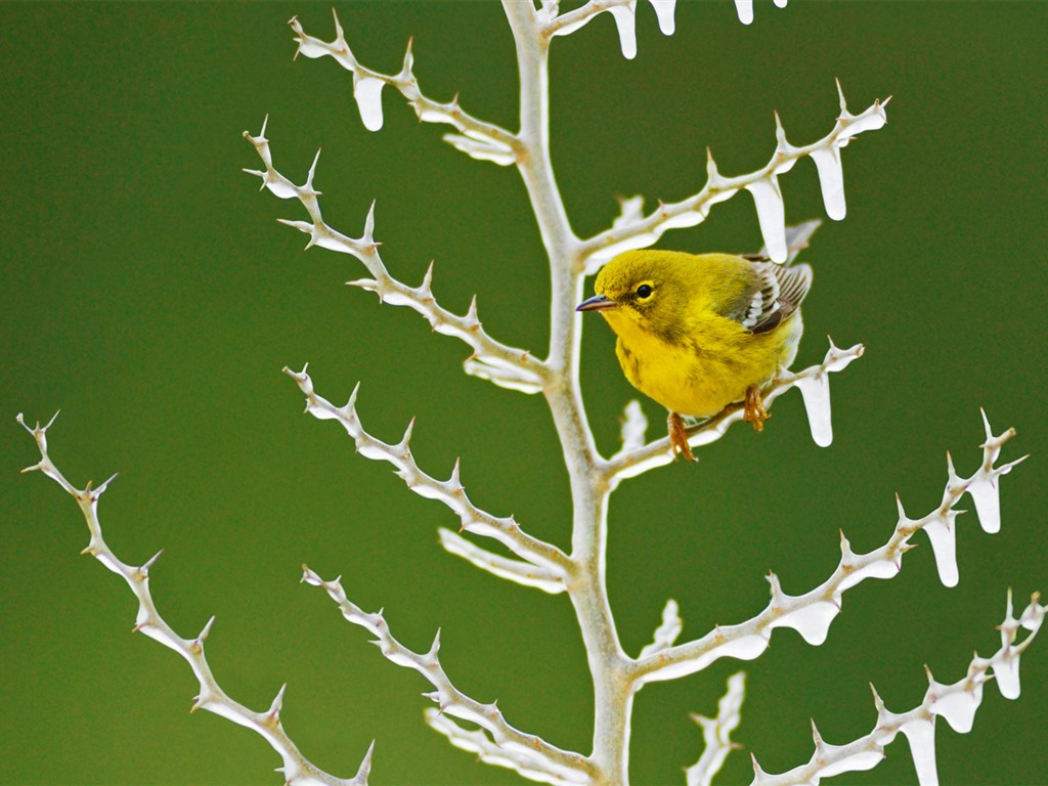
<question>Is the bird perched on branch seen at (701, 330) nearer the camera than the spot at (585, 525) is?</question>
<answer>nope</answer>
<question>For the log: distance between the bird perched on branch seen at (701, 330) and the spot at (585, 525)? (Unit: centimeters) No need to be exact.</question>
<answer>18 centimeters</answer>
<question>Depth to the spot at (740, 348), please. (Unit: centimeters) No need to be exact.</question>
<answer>69 centimeters</answer>
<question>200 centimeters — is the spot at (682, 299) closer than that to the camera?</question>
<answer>yep</answer>
